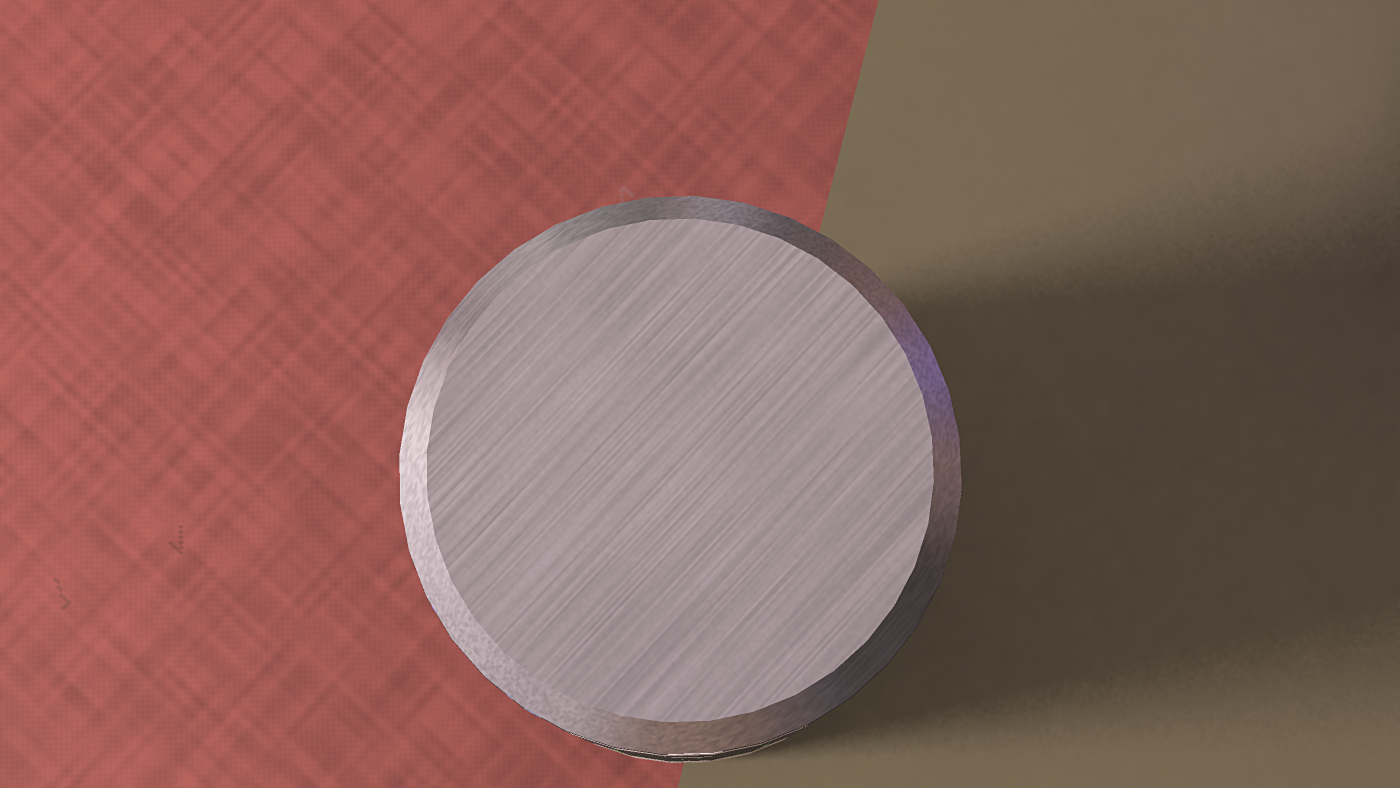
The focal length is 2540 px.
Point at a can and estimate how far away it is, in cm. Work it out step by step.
Position in the image: (680, 477)
Endpoints: (462, 301), (898, 649)
Apparent size = sqrt((898 - 462)^2 + (649 - 301)^2) = 558 px
Physical size: about 7.3 cm
Distance = focal length * physical size / apparent size = 2540 * 7.3 / 558 = 33.2 cm
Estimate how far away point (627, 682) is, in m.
0.326
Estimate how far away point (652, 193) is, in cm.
45.0
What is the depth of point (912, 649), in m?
0.436
